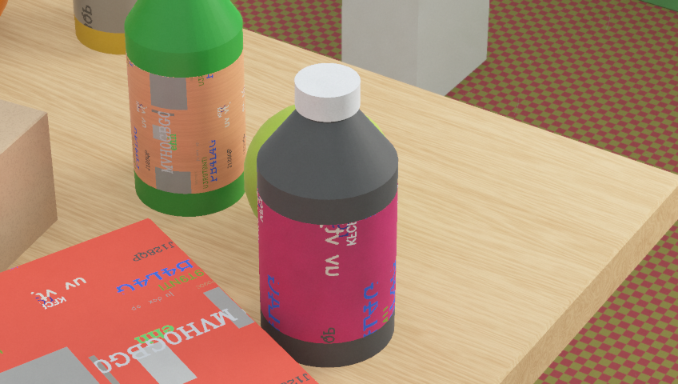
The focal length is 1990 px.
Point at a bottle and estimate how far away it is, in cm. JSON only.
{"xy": [328, 225], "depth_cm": 91.1}
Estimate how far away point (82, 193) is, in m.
1.080
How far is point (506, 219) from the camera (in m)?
1.060
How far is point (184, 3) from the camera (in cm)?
100.3
